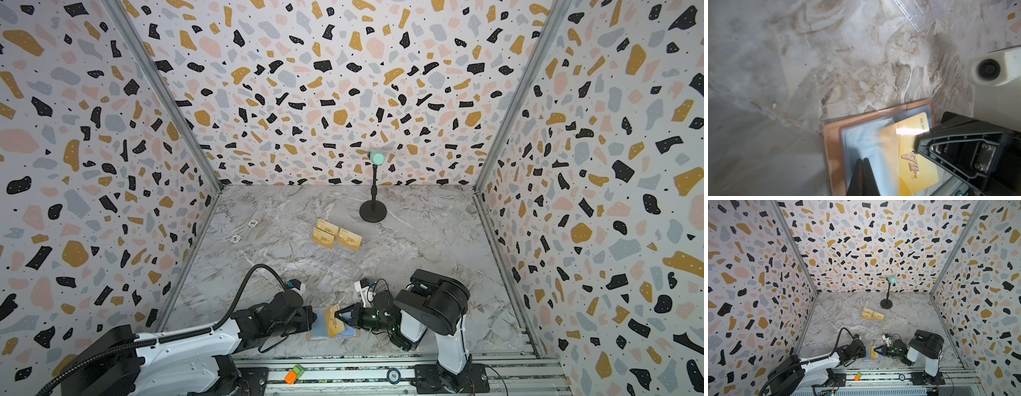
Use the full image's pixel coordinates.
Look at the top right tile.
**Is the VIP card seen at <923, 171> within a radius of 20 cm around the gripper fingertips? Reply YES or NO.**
YES.

